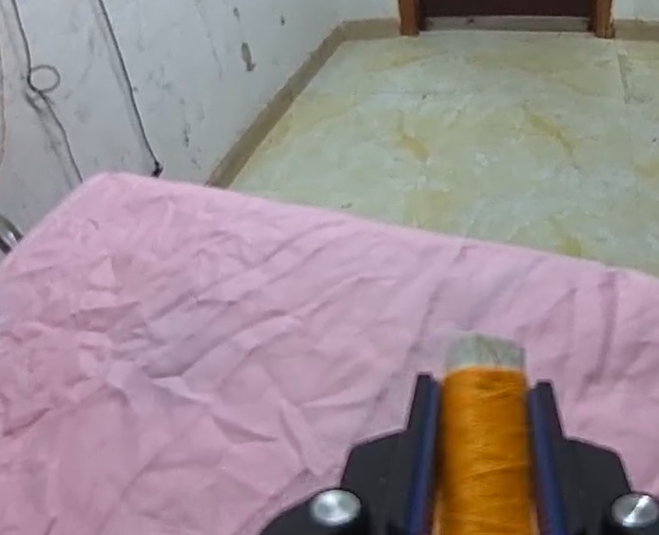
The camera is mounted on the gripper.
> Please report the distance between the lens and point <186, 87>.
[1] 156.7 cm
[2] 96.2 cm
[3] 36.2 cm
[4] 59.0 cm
1
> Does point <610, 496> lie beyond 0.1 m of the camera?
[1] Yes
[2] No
2
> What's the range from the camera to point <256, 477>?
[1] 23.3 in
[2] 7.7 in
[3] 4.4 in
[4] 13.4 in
2
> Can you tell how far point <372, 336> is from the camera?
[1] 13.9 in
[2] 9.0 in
2
